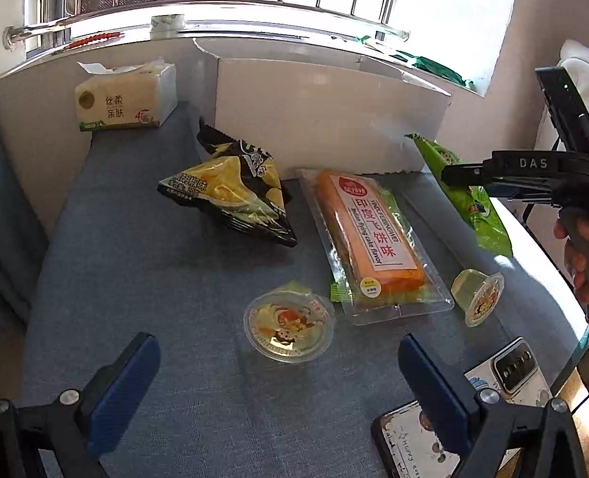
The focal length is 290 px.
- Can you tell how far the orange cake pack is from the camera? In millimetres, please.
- Approximately 204 millimeters.
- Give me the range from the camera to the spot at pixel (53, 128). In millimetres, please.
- I'd estimate 364 millimeters.
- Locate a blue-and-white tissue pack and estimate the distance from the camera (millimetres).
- This photo doesn't show any blue-and-white tissue pack.
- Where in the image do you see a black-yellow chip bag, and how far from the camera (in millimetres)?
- (235, 193), 187 millimeters
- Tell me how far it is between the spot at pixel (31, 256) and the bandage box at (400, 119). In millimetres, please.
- I don't see any bandage box in this image.
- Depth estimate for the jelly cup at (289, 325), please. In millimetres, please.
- That's 154 millimeters.
